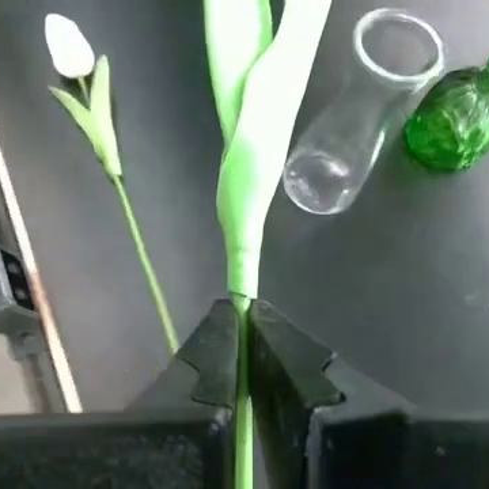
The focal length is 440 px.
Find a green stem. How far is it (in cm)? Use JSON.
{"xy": [116, 181], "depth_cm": 34.0}
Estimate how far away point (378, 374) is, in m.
0.296
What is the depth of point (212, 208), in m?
0.336
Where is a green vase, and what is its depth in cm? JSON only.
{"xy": [463, 117], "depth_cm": 30.5}
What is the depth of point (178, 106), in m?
0.367
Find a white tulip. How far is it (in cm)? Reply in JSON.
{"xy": [71, 52], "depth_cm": 35.3}
